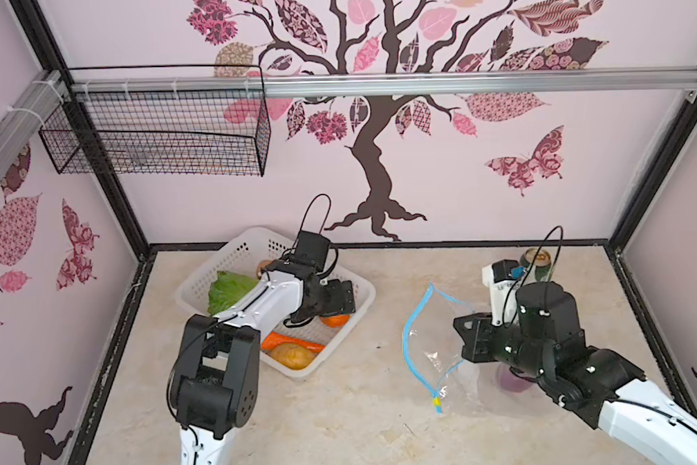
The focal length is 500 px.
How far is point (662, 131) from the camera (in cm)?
105.4
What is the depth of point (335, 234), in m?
1.26
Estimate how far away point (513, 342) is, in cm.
67.0
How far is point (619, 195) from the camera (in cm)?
120.3
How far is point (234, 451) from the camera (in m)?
0.92
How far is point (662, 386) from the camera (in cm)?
98.8
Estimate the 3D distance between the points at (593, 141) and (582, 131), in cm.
4.8
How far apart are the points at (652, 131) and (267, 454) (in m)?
1.03
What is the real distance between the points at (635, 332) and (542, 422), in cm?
32.4
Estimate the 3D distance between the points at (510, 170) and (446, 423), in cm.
59.1
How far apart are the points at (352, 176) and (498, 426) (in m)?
0.61
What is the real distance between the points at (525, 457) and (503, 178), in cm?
61.5
